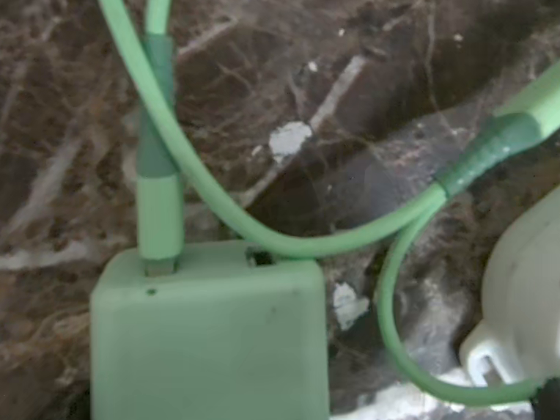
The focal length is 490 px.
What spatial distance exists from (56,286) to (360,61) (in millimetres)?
78

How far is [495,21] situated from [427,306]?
66 millimetres

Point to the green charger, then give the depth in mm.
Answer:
(207, 399), 87 mm

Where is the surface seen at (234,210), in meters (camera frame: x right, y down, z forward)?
(-0.008, -0.001, 0.096)

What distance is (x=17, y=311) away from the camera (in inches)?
4.22

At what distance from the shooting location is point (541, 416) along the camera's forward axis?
0.096 meters

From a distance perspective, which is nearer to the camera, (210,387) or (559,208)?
(210,387)

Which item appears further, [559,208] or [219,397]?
[559,208]

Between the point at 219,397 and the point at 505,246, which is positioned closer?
the point at 219,397

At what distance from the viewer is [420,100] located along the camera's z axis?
0.361 feet

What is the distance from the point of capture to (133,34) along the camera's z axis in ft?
0.282

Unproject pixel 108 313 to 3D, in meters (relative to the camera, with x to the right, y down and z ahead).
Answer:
(-0.027, 0.015, 0.084)

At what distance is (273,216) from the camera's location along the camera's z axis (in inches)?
4.37

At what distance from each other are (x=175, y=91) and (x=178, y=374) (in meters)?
0.050

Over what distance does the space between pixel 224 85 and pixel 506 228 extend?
7.6 cm

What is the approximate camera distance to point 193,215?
0.108 m

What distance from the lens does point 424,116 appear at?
0.111m

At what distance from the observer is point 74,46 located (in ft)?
0.318
